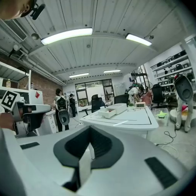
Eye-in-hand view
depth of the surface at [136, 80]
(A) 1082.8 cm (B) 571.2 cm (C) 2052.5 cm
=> B
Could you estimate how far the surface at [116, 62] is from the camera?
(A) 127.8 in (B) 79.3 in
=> A
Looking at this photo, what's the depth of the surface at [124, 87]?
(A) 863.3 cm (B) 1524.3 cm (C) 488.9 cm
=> C
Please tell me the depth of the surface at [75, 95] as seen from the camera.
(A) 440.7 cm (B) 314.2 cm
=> A
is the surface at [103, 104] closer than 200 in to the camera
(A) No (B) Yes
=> B
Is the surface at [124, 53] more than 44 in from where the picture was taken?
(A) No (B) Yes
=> B
